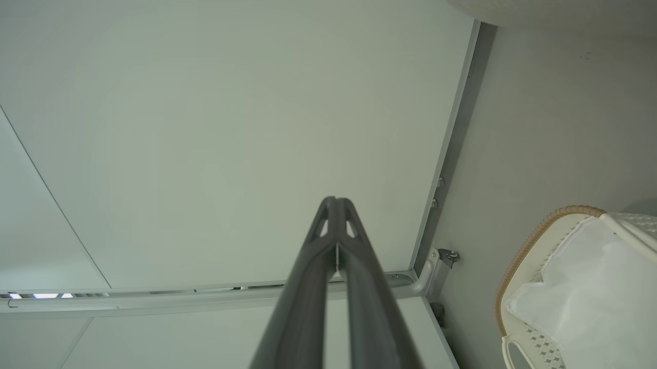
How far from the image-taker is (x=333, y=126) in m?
0.679

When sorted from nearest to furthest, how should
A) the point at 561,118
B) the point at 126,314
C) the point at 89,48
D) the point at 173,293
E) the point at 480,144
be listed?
the point at 561,118, the point at 89,48, the point at 480,144, the point at 126,314, the point at 173,293

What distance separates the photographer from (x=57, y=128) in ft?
1.933

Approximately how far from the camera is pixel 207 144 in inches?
25.84

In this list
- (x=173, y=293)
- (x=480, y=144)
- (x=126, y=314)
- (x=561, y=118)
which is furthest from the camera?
(x=173, y=293)

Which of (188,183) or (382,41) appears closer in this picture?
(382,41)

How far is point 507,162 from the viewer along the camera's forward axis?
0.596m

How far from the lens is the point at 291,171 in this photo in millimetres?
730

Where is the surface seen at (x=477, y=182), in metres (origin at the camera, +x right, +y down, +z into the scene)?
(0.420, 0.000, 0.703)

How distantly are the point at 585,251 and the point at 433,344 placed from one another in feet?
1.778

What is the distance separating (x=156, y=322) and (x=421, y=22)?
111.2cm

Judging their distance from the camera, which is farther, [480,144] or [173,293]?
[173,293]

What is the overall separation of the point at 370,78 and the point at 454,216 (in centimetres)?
51.6

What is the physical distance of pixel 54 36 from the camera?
49.9 centimetres

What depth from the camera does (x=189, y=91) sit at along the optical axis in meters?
0.591

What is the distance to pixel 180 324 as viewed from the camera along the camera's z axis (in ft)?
2.489

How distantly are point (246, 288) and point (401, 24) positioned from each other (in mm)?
941

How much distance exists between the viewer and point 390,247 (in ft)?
3.065

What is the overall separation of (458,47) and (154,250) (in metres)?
1.076

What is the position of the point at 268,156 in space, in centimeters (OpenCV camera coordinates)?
(-16.5, -7.4, 69.7)

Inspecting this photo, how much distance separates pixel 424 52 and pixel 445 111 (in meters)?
0.169

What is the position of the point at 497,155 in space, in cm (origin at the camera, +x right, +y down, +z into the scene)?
(42.5, -6.9, 62.8)
